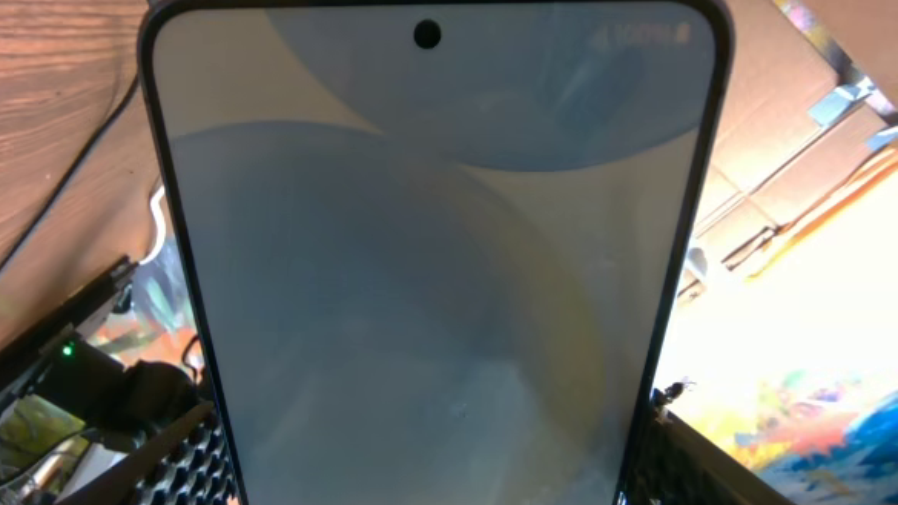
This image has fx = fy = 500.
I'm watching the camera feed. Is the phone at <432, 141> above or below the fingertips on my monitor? above
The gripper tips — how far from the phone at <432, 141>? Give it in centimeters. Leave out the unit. 5.6
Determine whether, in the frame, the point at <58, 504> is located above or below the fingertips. below
